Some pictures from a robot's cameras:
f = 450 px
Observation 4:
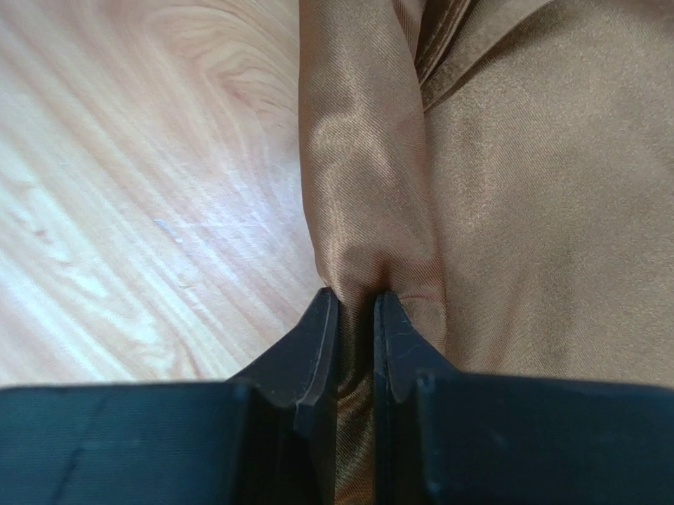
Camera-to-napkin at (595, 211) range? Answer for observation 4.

About 145 mm.

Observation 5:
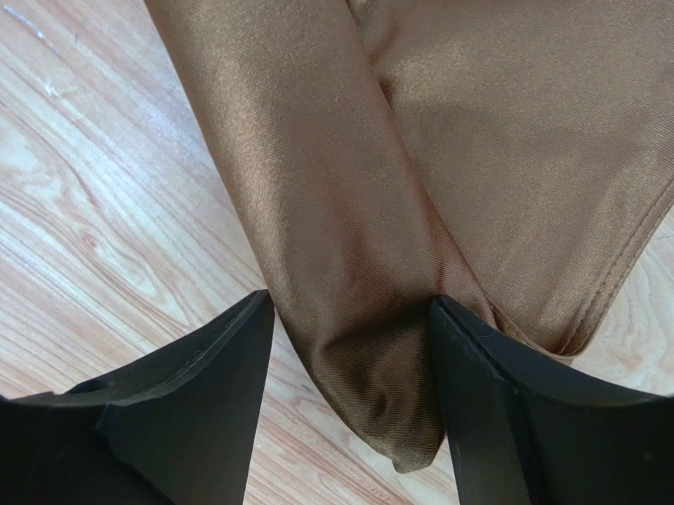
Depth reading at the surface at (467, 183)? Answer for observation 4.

About 149 mm.

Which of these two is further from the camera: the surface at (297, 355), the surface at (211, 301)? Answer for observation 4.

The surface at (211, 301).

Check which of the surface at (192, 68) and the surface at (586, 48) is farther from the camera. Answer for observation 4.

The surface at (192, 68).

